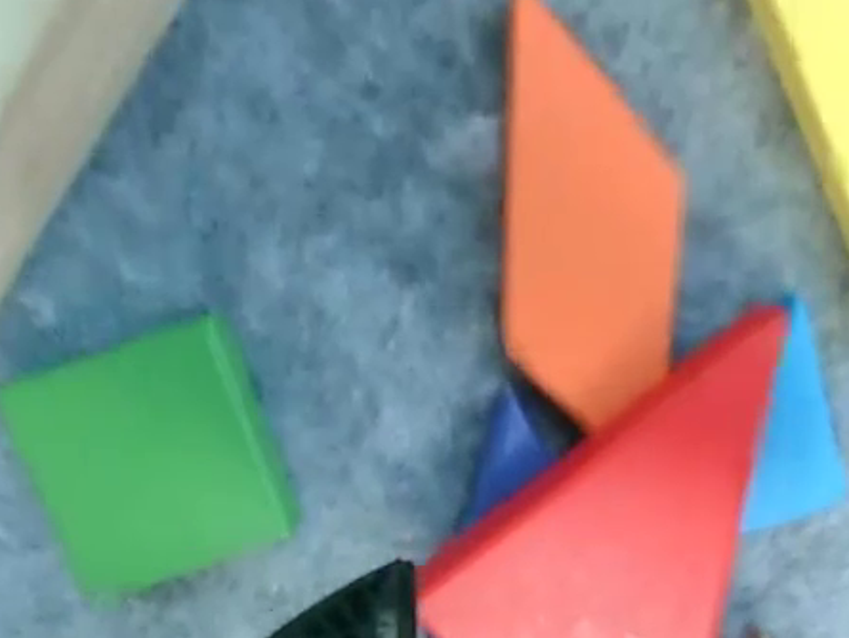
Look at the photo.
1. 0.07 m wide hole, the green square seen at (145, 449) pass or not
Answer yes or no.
Yes
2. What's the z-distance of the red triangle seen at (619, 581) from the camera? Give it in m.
Approximately 0.130 m
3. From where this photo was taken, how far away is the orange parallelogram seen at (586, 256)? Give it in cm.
Approximately 12.3 cm
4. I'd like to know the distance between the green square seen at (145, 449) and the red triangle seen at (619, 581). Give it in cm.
Approximately 7.3 cm
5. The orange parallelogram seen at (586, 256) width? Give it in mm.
Approximately 25 mm
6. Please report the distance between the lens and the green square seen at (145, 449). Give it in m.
Approximately 0.128 m
